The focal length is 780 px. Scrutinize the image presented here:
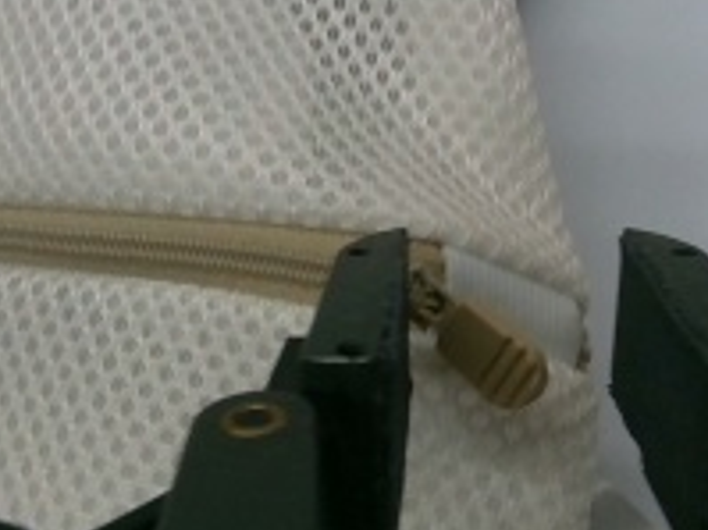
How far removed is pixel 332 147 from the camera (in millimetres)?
126

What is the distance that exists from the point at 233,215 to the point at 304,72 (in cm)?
2.8

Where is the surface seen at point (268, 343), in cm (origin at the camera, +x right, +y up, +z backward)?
(-1.2, -1.1, -11.4)

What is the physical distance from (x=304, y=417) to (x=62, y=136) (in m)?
0.105

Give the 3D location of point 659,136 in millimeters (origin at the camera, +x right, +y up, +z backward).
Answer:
(68, 29, -165)

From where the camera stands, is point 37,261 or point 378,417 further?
point 37,261

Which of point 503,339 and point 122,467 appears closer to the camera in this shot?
point 503,339

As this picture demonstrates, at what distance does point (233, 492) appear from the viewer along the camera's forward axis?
0.200 feet

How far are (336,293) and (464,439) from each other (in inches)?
1.23

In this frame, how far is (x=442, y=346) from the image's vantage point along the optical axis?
0.101 m

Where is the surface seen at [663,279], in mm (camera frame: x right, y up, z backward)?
(35, -2, -84)

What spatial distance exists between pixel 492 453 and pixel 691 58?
121mm

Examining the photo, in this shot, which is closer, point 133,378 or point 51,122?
point 133,378

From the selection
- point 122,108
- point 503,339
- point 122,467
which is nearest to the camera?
point 503,339

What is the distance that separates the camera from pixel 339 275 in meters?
0.089

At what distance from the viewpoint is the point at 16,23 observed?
16.8 centimetres

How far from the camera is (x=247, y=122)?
0.132 m

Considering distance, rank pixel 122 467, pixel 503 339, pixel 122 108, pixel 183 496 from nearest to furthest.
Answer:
pixel 183 496
pixel 503 339
pixel 122 467
pixel 122 108

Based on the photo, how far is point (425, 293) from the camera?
0.333ft

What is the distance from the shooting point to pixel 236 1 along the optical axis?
141 mm

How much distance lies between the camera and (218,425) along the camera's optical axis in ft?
0.226

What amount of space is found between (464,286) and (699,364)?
0.118 ft
